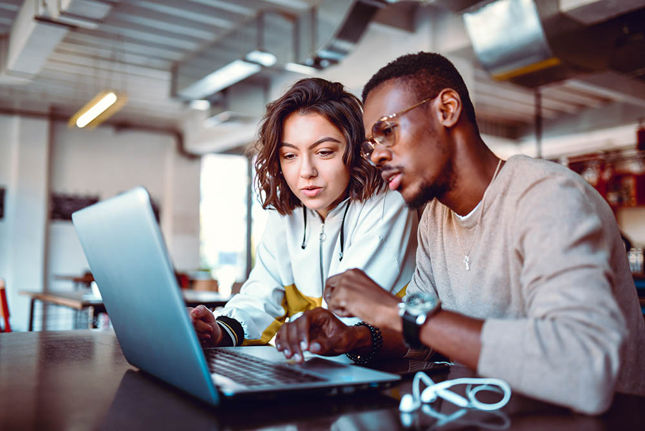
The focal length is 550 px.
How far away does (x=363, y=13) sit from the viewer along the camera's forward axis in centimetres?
387

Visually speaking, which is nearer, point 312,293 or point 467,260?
point 467,260

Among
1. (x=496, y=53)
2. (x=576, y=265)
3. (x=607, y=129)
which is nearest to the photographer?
(x=576, y=265)

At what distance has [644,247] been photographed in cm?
820

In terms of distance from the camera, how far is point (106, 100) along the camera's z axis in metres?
5.61

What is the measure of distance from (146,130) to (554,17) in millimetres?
7150

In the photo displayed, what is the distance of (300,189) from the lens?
1.50m

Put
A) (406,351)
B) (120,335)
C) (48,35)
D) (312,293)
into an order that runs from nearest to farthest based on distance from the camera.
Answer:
(120,335) < (406,351) < (312,293) < (48,35)

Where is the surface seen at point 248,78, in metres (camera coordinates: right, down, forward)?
(-0.89, -1.63, 6.57)

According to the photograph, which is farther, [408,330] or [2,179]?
[2,179]

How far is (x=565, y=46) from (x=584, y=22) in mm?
258

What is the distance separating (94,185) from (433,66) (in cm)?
848

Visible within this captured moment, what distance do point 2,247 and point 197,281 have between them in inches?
178

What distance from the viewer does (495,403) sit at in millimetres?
767

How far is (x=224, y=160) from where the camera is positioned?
401 inches

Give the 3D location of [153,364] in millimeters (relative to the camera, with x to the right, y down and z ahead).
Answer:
(-266, 234, 869)

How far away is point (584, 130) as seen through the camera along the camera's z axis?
26.6 ft

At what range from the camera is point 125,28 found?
17.3ft

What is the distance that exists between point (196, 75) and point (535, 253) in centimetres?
532

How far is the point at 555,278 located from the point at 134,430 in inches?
24.2

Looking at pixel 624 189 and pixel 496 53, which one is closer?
pixel 496 53

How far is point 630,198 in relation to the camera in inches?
316

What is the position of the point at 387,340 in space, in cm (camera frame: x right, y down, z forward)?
(14, 26, 117)
